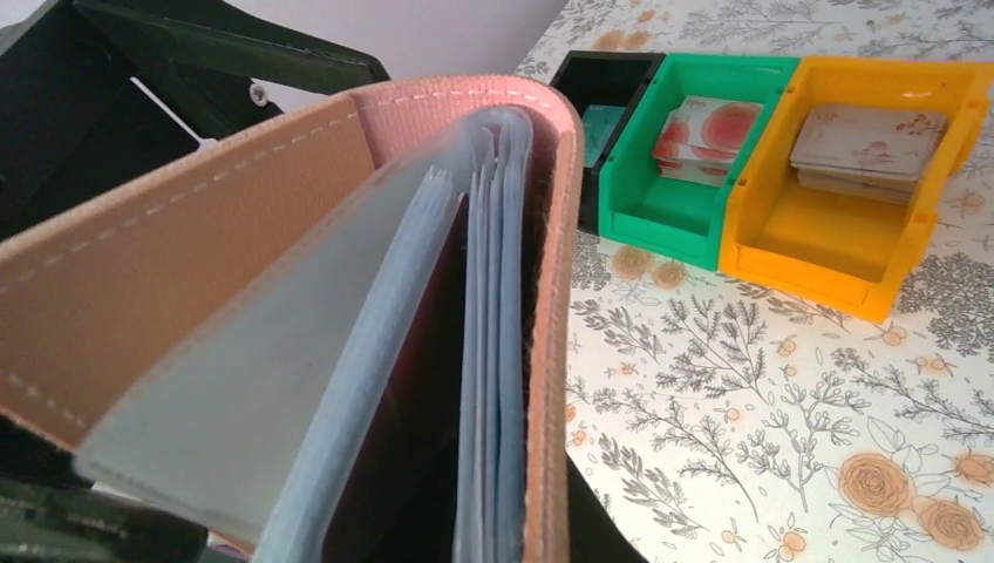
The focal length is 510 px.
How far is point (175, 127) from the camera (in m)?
0.15
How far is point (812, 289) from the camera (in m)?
0.37
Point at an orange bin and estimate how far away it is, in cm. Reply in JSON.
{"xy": [823, 245], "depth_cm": 41.0}
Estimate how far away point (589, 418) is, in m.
0.46
